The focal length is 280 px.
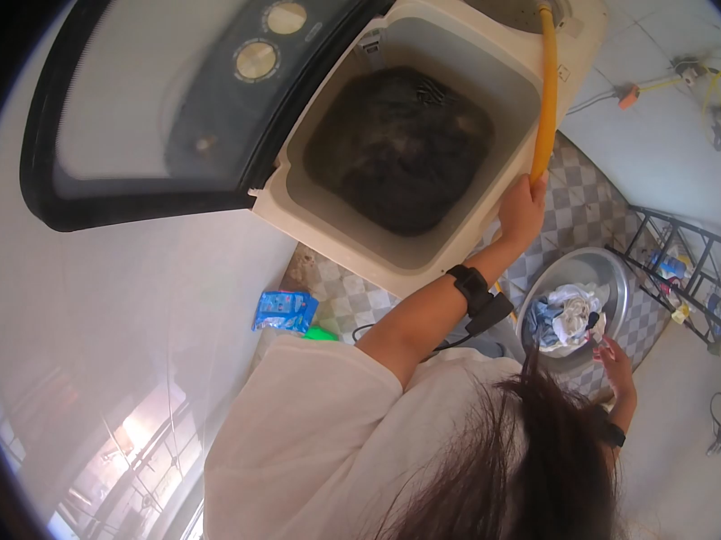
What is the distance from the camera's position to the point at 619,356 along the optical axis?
0.329m

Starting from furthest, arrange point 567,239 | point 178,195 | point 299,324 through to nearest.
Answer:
point 299,324
point 567,239
point 178,195

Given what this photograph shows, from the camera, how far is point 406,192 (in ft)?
2.357

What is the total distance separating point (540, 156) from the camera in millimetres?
324

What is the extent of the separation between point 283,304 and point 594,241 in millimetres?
1692

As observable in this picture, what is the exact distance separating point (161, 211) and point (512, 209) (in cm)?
55.9

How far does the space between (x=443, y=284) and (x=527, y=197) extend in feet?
0.602

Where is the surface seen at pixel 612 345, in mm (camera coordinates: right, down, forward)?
(505, 151, 370)

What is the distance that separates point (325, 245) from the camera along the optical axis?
0.440 meters

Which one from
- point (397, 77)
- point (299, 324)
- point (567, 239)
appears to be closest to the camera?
point (397, 77)

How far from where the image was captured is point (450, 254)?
42.6 centimetres

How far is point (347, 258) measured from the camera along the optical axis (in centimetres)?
44.2

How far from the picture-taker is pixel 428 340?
32.6cm

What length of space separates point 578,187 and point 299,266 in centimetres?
151.8

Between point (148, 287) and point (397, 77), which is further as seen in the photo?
point (397, 77)

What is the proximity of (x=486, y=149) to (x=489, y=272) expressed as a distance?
1.645 feet

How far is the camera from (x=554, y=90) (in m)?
0.281

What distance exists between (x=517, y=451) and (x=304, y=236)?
0.401 m

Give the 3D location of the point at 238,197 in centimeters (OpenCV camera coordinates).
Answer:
(-20.3, -12.0, 41.8)

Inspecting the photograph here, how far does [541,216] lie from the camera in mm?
332

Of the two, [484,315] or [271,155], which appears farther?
[271,155]

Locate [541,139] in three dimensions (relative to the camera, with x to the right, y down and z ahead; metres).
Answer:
(0.266, -0.202, 0.317)

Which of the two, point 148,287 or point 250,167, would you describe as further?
point 148,287
